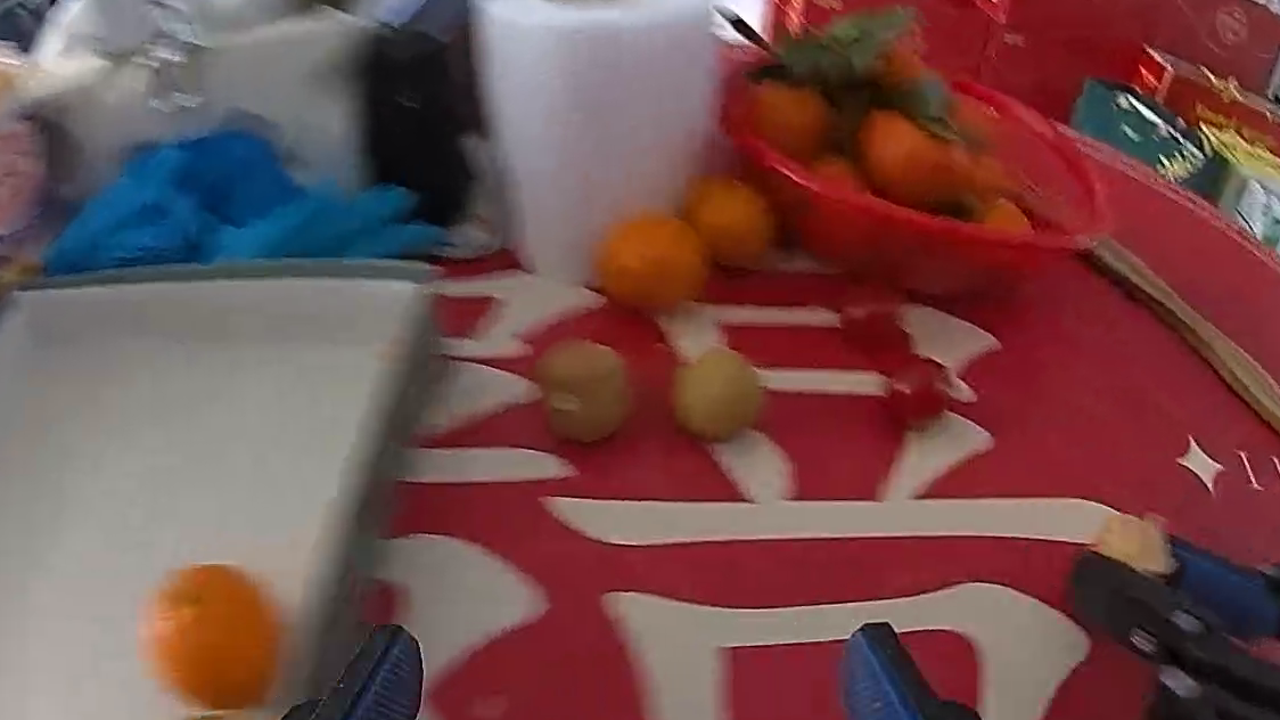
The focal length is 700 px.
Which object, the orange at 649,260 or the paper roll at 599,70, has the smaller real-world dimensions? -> the orange
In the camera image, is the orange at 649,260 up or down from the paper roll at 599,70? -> down
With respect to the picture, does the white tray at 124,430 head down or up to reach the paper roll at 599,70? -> up
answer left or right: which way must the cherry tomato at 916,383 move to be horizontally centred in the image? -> left
